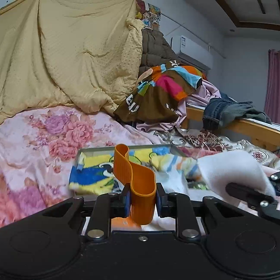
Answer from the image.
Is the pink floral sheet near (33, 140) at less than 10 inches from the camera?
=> no
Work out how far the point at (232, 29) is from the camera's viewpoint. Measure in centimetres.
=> 207.5 centimetres
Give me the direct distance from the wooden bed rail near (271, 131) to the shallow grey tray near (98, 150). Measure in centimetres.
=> 65.9 centimetres
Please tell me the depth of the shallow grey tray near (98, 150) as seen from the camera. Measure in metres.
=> 0.551 metres
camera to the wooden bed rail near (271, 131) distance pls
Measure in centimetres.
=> 46.9 centimetres
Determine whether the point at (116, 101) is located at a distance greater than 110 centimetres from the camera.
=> no
